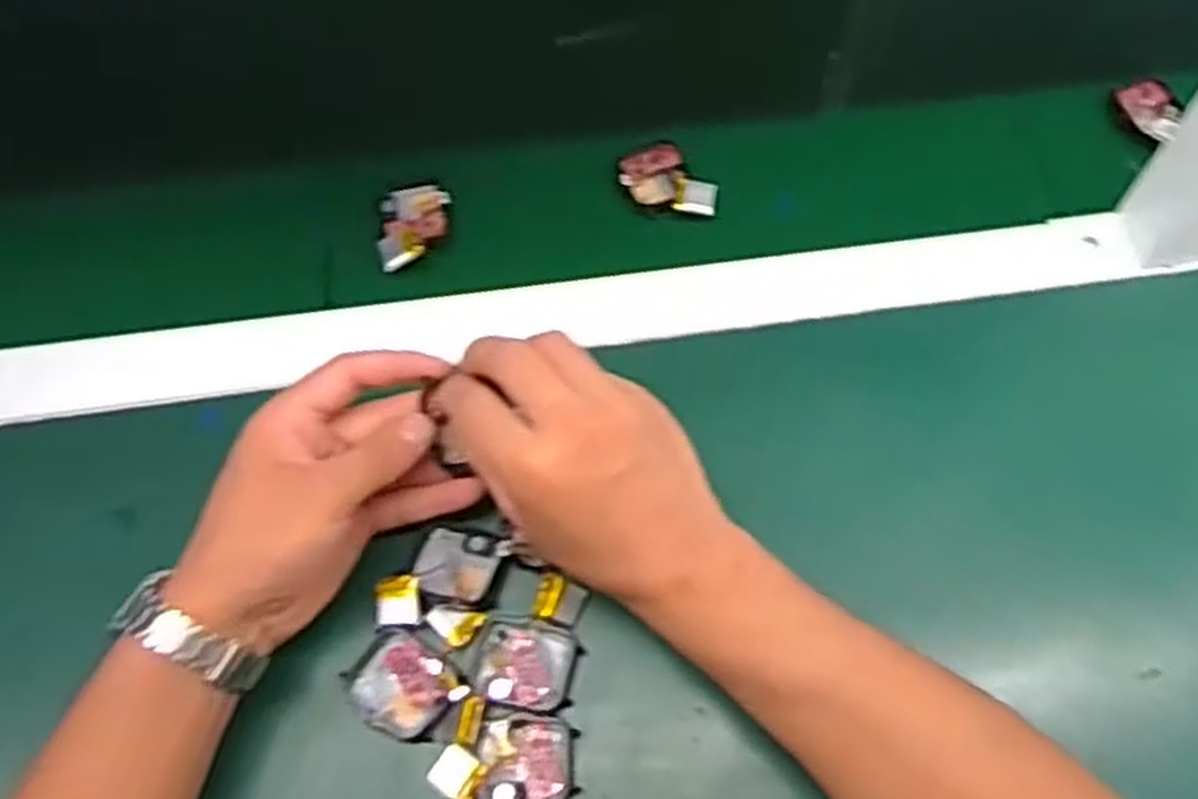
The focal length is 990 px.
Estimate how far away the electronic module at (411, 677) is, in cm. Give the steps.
Edges: (429, 633), (369, 725)
True size ≈ 4.8 cm
Size in the image = √((429 - 369)² + (725 - 633)²) = 110 px
Depth = focal length · true size / size in the image = 990 · 4.8 / 110 = 43.2 cm
